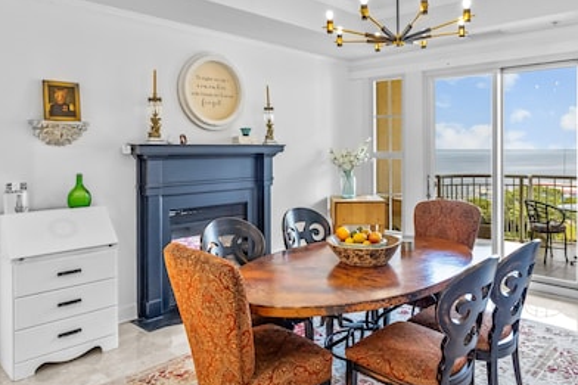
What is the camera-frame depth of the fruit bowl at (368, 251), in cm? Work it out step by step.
Edge pixels: (327, 242), (401, 242)
True size parallel to the image plane ≈ 40.0 cm
Size in the image = 401 − 327 = 74 px
Focal length ≈ 480 px
Depth = focal length × true size ÷ size in the image = 480 × 40.0 ÷ 74 = 259.5 cm
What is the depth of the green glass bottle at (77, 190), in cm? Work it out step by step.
Edge pixels: (79, 173), (79, 208)
True size parallel to the image plane ≈ 25.3 cm
Size in the image = 208 − 173 = 35 px
Depth = focal length × true size ÷ size in the image = 480 × 25.3 ÷ 35 = 347.0 cm
